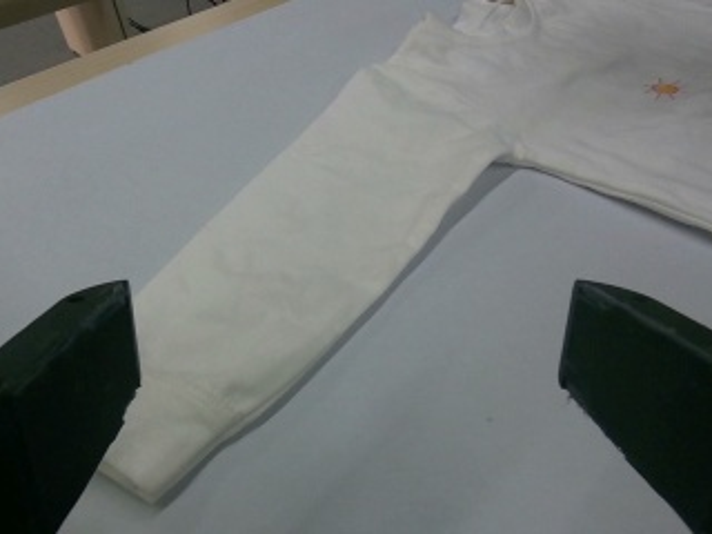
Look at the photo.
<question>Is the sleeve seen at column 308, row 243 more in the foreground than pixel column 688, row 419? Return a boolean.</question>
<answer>False</answer>
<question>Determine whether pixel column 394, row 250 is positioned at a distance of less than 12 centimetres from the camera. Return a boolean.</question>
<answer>False</answer>
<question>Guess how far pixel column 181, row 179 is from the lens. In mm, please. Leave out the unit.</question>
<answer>267</answer>
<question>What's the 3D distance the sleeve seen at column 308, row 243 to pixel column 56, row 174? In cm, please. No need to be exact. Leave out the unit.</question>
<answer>16</answer>
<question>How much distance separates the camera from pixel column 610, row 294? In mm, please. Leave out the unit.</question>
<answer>88</answer>
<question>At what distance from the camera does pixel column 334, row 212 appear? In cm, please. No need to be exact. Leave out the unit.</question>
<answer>25</answer>
